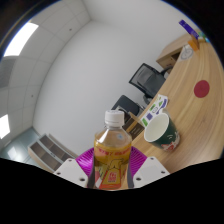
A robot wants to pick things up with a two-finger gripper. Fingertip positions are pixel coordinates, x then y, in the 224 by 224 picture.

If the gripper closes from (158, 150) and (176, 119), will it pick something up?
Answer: Yes

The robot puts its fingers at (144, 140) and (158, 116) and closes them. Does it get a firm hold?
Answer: No

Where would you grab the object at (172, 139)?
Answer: [[153, 146], [174, 120]]

